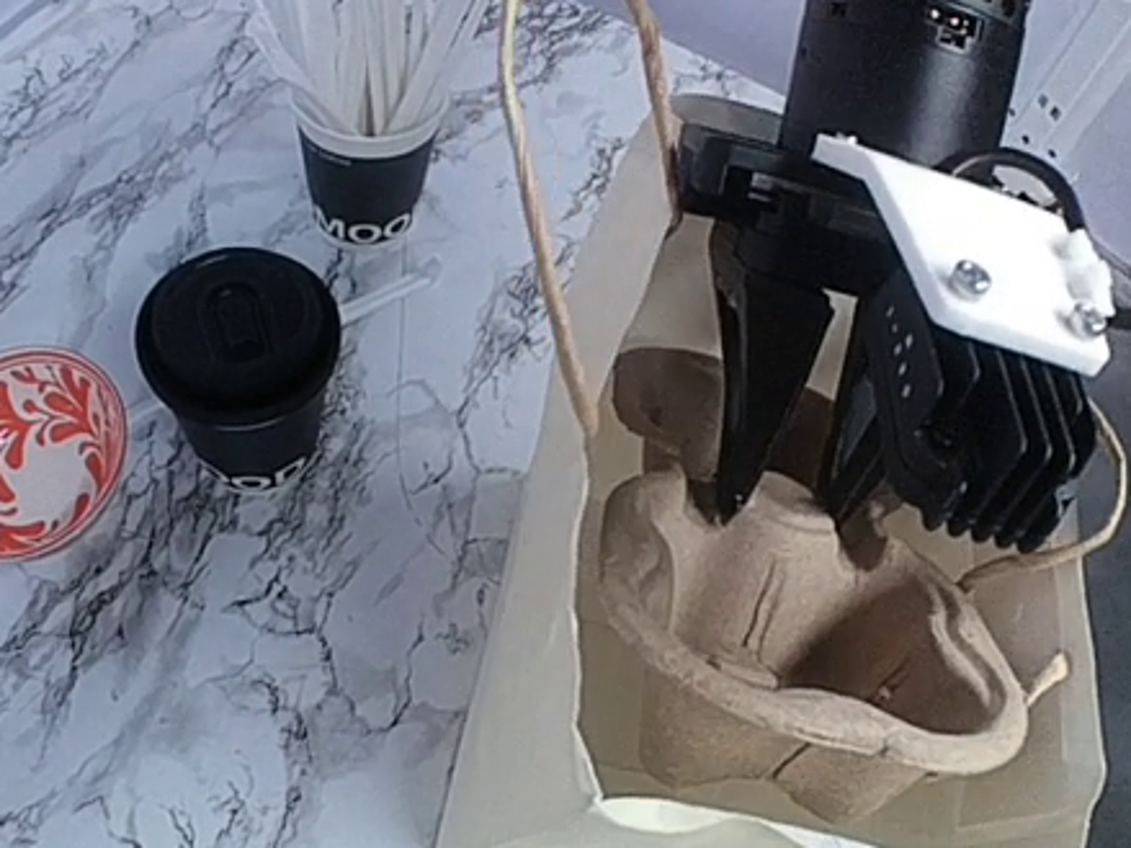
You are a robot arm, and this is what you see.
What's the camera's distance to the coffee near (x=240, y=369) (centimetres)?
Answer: 33.8 cm
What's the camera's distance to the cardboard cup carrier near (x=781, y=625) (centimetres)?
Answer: 23.1 cm
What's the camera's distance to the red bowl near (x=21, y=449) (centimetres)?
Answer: 42.8 cm
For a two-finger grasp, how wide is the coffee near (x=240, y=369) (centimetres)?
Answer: 8.4 cm
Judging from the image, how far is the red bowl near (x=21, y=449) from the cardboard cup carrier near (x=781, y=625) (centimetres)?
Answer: 38.2 cm
